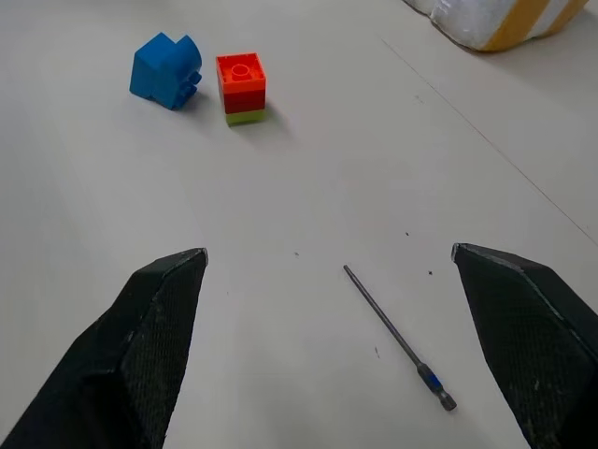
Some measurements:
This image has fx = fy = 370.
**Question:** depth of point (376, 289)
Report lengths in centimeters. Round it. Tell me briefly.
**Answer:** Looking through the camera, point (376, 289) is about 23 cm away.

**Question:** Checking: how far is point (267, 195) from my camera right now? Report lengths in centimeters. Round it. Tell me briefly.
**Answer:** The distance between the lens and point (267, 195) is 26 cm.

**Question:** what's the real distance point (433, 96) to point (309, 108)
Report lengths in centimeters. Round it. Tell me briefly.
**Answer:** A straight line from point (433, 96) to point (309, 108) would be 12 cm long.

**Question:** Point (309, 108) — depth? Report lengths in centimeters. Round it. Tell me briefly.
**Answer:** Point (309, 108) has a depth from the camera of 31 cm.

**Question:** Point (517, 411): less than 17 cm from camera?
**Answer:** yes

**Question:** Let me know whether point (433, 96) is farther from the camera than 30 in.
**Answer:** no

